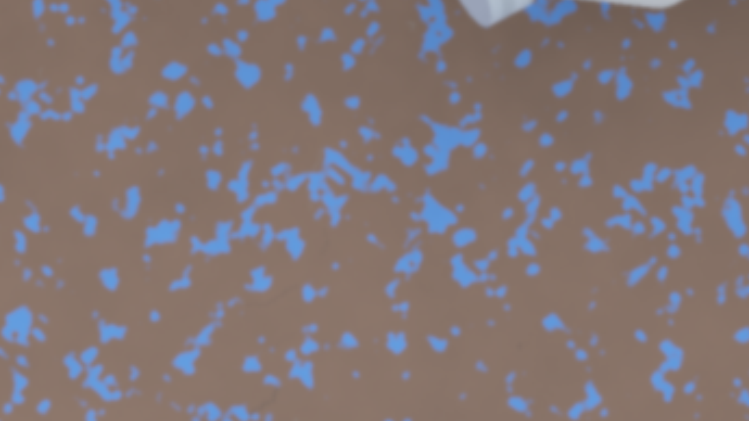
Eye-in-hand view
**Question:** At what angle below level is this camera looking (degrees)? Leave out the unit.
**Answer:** 84

